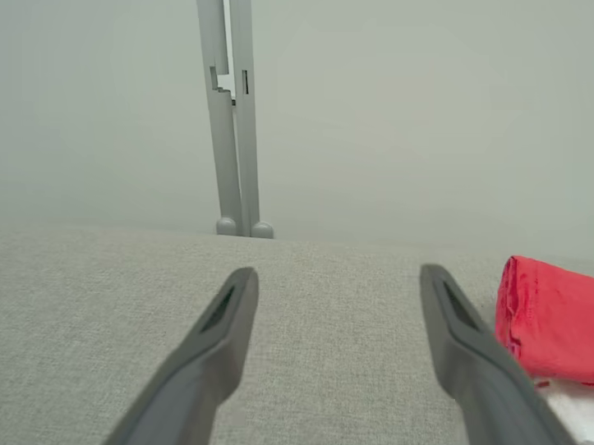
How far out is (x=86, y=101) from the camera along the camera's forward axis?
71.6 centimetres

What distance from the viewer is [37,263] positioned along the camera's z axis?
388mm

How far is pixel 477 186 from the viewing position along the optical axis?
0.678 metres

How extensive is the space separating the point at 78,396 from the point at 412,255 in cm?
31.4

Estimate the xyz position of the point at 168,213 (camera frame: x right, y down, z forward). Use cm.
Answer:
(-24.3, -1.7, 79.0)

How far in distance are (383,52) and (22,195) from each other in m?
0.720

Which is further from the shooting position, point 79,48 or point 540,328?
point 79,48

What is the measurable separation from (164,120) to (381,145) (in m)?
0.368

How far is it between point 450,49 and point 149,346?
569 mm

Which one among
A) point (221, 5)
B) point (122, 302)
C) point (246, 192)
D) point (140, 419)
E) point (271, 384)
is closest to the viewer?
point (140, 419)

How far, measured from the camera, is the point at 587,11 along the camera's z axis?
0.555 meters

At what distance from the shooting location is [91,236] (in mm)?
448

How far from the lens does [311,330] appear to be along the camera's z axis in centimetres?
30.0

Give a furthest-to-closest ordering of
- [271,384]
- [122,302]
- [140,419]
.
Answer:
[122,302], [271,384], [140,419]

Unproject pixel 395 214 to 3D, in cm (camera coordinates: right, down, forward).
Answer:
(17.6, -1.4, 71.7)

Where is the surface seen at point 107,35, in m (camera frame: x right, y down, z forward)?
(-0.295, -0.292, 0.664)

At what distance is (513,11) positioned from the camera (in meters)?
0.567

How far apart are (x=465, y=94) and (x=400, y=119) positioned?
10.4 cm

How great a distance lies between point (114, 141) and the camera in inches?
29.21

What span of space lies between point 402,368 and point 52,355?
0.778 feet

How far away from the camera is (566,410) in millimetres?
192

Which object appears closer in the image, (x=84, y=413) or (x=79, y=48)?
(x=84, y=413)

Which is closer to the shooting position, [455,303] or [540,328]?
[455,303]
